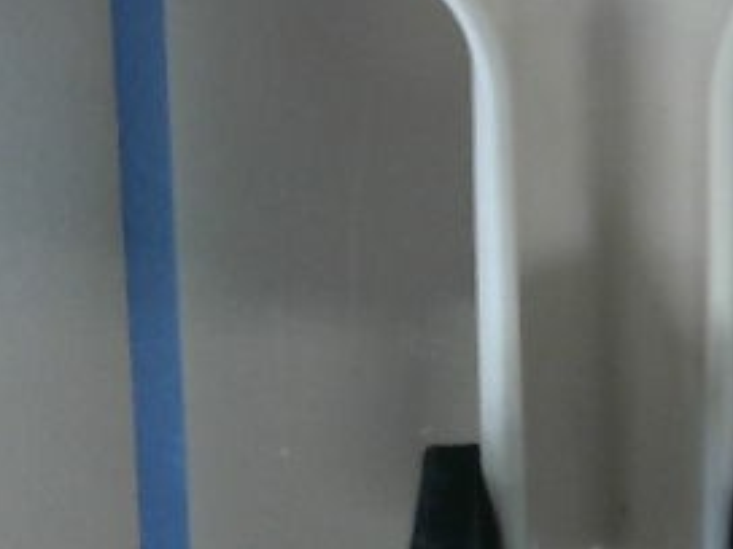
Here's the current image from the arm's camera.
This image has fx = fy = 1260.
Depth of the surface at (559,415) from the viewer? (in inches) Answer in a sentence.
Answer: It's about 6.1 inches away.
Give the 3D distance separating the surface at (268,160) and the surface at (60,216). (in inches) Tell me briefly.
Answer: Approximately 1.6 inches.
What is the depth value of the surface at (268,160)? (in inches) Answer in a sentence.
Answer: It's 9.2 inches away.
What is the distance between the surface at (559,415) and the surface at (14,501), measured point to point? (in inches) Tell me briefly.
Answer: Looks like 5.5 inches.
